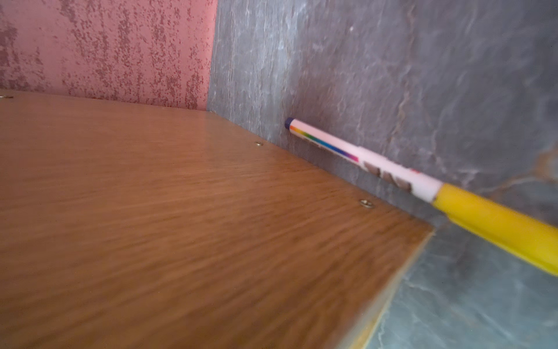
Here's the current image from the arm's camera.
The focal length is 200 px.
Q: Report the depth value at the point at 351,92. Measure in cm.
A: The camera is 11.7 centimetres from the point at 351,92.
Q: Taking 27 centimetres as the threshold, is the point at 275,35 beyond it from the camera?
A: No
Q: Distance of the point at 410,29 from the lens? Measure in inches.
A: About 3.6 inches from the camera.
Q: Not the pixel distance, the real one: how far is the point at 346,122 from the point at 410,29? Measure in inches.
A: Roughly 1.9 inches.
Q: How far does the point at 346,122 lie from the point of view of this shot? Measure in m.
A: Looks like 0.121 metres.
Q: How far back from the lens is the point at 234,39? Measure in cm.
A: The point at 234,39 sits about 21.0 centimetres away.
